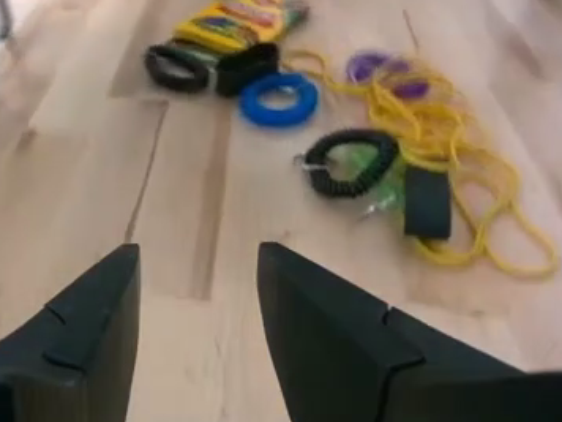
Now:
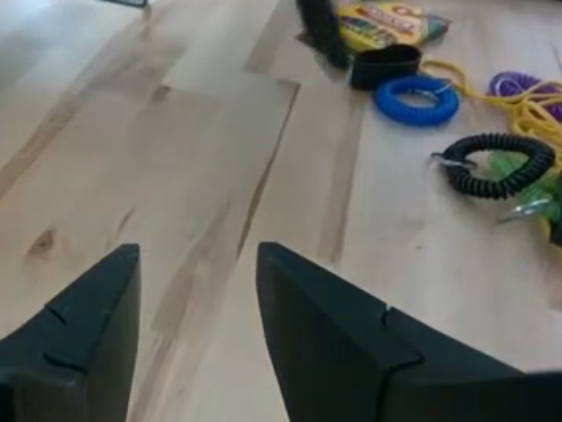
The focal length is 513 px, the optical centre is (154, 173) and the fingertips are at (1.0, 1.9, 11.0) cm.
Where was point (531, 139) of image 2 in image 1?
[378, 131]
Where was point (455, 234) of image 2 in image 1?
[319, 241]
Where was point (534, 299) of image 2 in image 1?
[393, 293]
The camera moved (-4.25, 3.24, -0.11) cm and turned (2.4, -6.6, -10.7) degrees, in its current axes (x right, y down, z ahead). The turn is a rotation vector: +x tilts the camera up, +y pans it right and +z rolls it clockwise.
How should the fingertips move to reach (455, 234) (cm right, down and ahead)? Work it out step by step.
Match in image 1: (319, 241)
Lens distortion: small
Corrected for the turn = (319, 241) rotated by (-2.4, 6.6, 10.7) degrees = (370, 303)
Parallax in x = 370 − 455 = -85 px
Pixels from centre = 370 − 154 = 216 px
Depth = (focal length × move right − pixels from centre × move ahead) ÷ parallax = (513 × (-4.25) − 216 × (-0.11)) ÷ (-85) = (-2180.25 − (-23.76)) ÷ (-85) = -2156.49 ÷ (-85) = 25.4 cm
Right of the camera ≈ 15.1 cm
Down from the camera ≈ 3.1 cm
From the fingertips = (right, down, depth) − fingertips = (15.1, 3.1, 25.4) − (1.0, 1.9, 11.0) = (14.1, 1.2, 14.4) cm
Between the fingers? no
